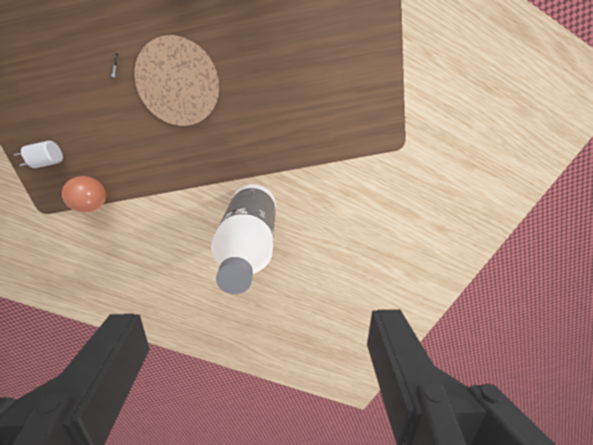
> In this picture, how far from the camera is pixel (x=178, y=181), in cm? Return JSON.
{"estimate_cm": 40.2}
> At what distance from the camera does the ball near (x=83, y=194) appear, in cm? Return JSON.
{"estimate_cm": 36.3}
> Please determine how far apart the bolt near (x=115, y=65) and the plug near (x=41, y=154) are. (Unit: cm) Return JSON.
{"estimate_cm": 13.7}
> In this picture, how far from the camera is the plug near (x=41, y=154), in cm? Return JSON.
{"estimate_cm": 35.9}
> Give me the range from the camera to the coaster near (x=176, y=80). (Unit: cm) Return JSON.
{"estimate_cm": 35.0}
